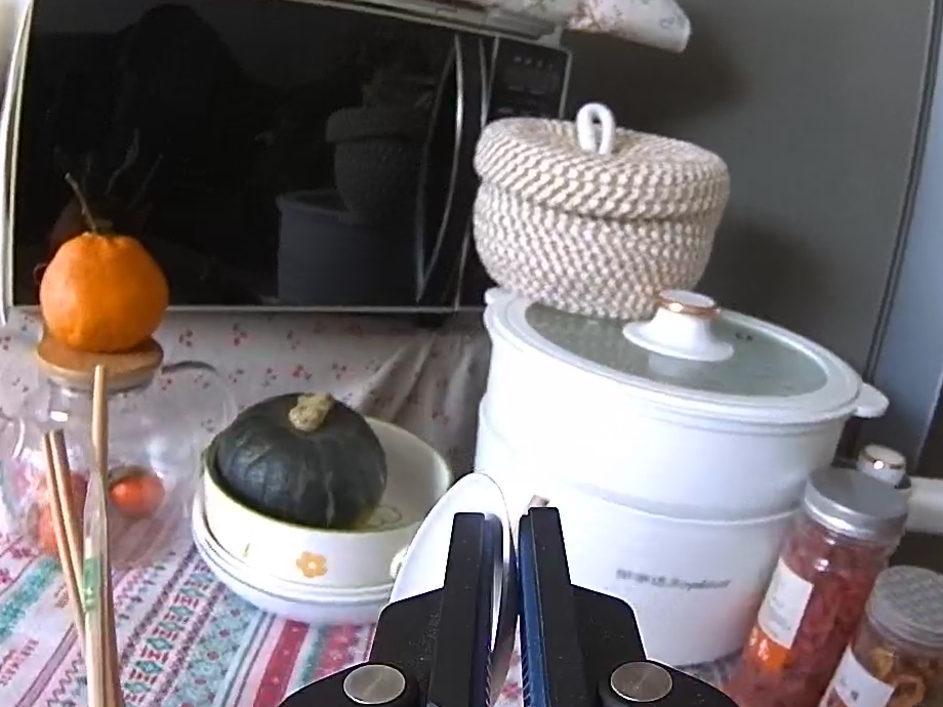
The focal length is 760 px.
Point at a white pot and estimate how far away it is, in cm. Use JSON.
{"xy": [674, 439], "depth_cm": 36.6}
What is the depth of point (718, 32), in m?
0.743
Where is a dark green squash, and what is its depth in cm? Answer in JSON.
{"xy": [298, 457], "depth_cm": 41.3}
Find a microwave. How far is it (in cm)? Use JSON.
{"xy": [282, 133], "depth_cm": 55.6}
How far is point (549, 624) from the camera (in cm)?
9.0
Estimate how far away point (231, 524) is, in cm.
39.5
